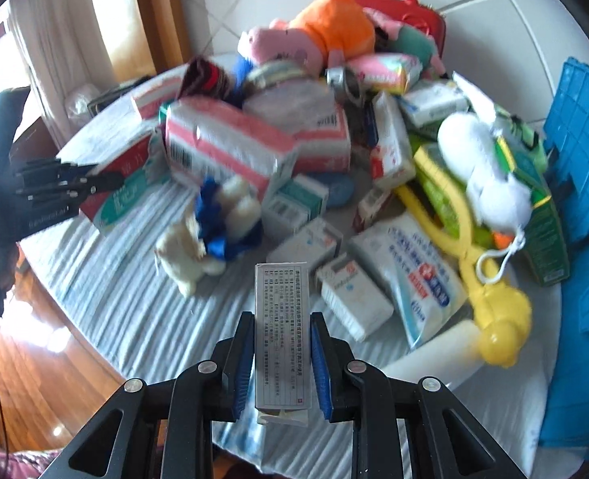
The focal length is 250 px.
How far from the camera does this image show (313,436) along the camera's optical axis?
14.4 cm

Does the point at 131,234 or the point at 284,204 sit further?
the point at 131,234

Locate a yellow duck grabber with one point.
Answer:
[489, 293]

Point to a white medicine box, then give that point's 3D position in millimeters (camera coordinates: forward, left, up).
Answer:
(283, 335), at (107, 5, -43)

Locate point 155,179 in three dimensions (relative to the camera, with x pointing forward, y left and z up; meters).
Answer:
(0.259, 0.165, 0.074)

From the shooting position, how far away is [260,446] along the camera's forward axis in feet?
0.453

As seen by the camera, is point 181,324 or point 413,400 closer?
point 413,400

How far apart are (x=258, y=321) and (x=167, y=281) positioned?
0.153m

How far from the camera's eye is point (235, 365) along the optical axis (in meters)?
0.074

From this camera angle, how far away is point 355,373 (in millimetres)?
70

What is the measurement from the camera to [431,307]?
16.7cm

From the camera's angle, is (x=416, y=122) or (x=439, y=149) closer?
(x=439, y=149)

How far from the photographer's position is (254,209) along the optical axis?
17.6 cm

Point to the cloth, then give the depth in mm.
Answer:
(145, 314), 199 mm

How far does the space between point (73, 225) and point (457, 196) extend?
48.0cm

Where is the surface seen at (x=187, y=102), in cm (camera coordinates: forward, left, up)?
(19.9, 10.0, 13.4)

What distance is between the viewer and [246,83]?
0.280 meters

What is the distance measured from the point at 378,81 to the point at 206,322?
34.8 cm

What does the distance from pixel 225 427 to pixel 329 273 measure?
0.149 m

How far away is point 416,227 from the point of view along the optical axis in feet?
0.666
